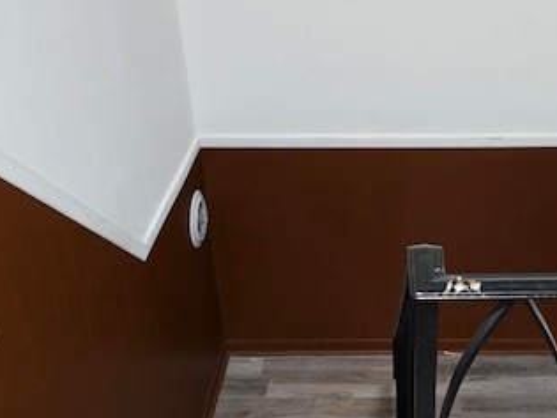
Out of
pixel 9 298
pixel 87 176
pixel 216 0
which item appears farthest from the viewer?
pixel 216 0

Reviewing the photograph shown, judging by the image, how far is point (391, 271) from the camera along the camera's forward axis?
11.4 ft

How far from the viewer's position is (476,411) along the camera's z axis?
3281mm

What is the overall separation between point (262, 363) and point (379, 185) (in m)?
1.14

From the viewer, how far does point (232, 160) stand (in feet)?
10.9

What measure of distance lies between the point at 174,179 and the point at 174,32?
21.9 inches

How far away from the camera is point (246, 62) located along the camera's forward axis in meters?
3.09

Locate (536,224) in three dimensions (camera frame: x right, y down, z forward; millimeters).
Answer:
(1185, 64, 3268)

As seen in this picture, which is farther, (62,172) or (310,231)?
(310,231)

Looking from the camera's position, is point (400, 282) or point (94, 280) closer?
point (94, 280)

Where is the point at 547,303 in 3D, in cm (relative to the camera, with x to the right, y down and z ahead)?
(129, 45, 338)

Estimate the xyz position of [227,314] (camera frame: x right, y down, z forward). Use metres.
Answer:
(-0.25, 0.53, 3.72)

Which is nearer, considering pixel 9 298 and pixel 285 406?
pixel 9 298

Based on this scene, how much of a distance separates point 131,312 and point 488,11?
175 cm

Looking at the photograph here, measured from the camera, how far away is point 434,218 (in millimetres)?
3320

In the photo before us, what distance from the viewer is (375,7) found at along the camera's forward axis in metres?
2.91

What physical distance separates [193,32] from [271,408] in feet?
5.59

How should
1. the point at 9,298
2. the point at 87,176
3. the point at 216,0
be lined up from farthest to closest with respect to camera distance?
the point at 216,0, the point at 87,176, the point at 9,298

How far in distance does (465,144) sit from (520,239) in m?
0.56

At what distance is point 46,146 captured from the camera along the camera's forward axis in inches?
75.3

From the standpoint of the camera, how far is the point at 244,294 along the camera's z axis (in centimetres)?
365

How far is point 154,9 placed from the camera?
2.73 metres

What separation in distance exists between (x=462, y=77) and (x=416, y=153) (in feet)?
1.25
